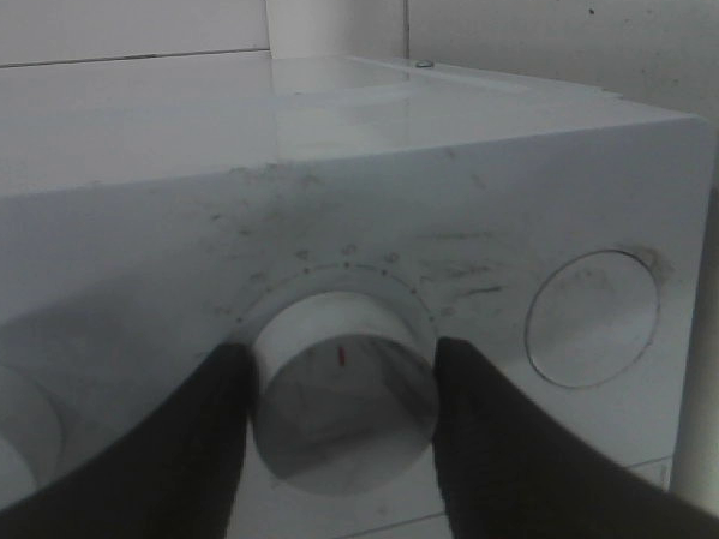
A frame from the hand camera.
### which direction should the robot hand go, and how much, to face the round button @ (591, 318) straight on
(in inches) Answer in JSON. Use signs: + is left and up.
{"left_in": -2.4, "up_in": 0.1}

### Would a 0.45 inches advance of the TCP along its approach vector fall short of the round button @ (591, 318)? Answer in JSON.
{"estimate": true}

